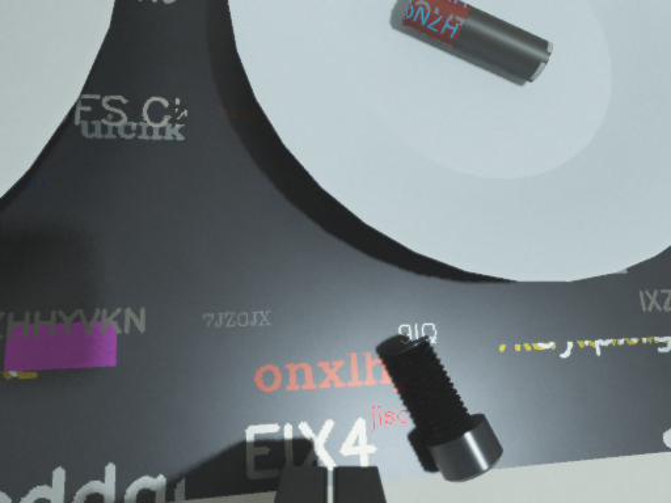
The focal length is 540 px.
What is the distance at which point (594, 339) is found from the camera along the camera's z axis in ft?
0.58

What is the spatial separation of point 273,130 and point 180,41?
0.04 metres

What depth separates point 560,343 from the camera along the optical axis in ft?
0.57

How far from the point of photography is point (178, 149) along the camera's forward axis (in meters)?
0.17

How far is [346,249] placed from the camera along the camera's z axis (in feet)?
0.55

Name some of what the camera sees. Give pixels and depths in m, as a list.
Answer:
- plate (479, 129): 0.183 m
- battery (480, 36): 0.178 m
- bolt (456, 432): 0.146 m

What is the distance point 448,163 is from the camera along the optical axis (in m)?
0.18

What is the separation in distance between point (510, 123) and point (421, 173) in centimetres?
4.2

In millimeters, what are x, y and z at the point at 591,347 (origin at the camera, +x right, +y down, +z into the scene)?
(84, 32, 176)

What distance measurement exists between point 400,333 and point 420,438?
3.1 centimetres

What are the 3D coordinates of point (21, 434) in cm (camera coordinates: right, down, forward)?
(-8.2, 4.8, 14.0)

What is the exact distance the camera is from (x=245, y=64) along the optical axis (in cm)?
15.2

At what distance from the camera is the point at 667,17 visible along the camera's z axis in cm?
19.8

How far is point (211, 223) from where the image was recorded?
16.3 centimetres

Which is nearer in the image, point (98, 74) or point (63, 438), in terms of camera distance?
point (63, 438)

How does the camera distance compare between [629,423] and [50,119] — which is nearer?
[50,119]

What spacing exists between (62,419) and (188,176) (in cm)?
7.7
